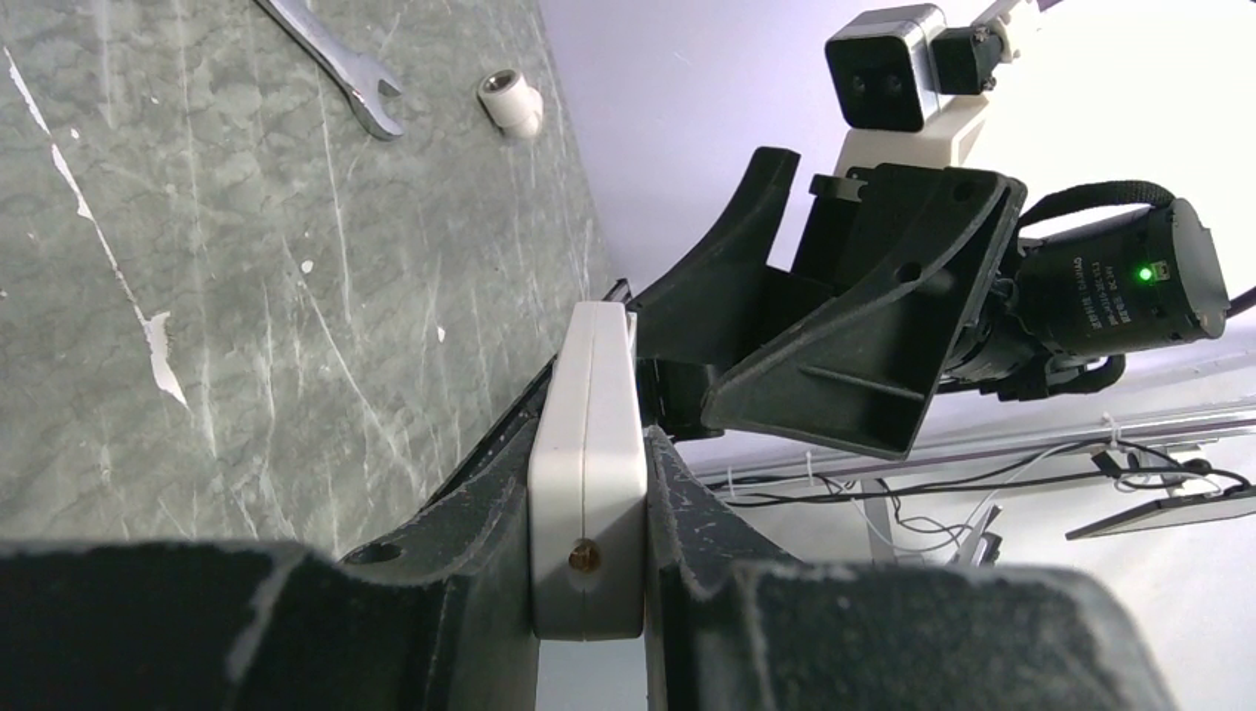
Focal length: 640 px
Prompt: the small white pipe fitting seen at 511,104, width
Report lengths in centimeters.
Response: The small white pipe fitting seen at 511,104: about 4.5 centimeters.

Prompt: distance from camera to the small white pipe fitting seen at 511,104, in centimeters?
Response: Depth: 50.1 centimeters.

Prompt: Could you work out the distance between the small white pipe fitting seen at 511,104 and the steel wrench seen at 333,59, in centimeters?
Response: Roughly 19.4 centimeters in a straight line.

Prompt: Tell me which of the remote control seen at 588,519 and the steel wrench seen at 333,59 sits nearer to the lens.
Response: The remote control is nearer.

